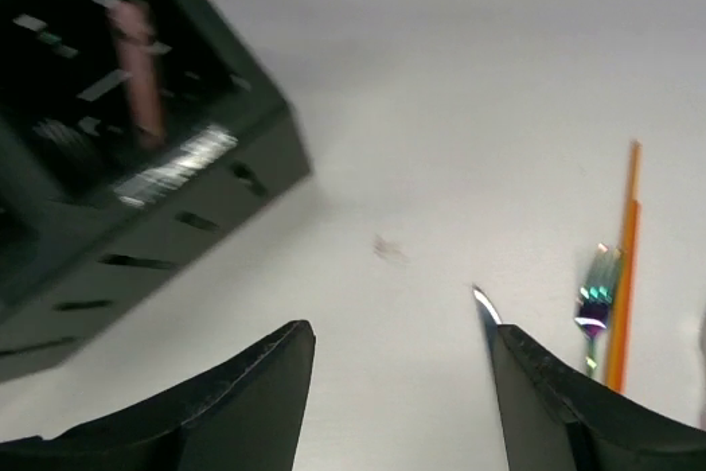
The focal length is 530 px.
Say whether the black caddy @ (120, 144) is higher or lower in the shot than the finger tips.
Higher.
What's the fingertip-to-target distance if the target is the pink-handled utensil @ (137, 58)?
16.7 centimetres.
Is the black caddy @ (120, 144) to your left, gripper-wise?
Yes.
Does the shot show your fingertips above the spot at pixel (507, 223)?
No.
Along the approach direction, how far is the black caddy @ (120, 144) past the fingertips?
16.0 centimetres.
